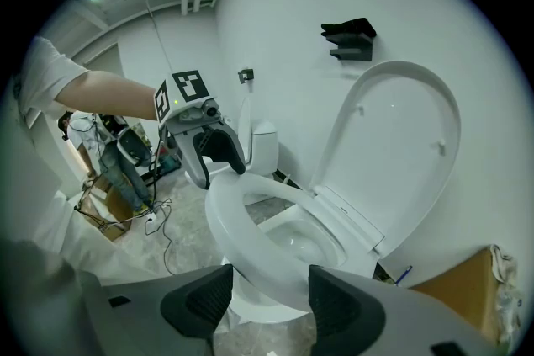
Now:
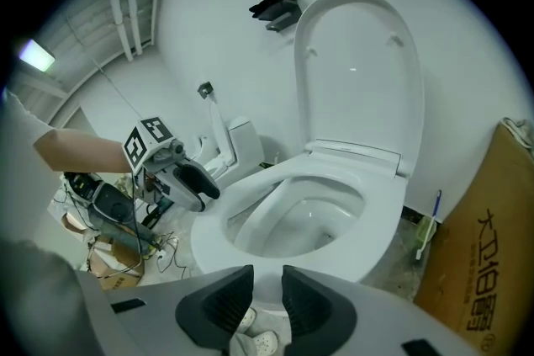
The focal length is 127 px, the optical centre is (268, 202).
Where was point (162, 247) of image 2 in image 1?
[154, 210]
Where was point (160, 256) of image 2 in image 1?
[150, 218]
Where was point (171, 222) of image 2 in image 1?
[170, 188]
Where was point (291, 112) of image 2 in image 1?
[317, 140]
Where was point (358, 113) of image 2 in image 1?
[369, 187]
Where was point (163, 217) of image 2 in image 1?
[163, 179]
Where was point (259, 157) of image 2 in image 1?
[271, 169]
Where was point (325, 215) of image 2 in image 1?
[305, 249]
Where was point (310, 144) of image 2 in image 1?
[319, 188]
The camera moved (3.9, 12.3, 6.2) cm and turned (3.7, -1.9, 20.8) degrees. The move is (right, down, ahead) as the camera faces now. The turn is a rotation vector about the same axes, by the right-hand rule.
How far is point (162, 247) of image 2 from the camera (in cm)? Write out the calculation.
Match in image 1: (154, 210)
Lens distortion: too large to triangulate
Depth ≈ 114.3 cm
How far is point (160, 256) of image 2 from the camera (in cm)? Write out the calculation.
Match in image 1: (150, 218)
Lens distortion: too large to triangulate
Depth ≈ 104.9 cm
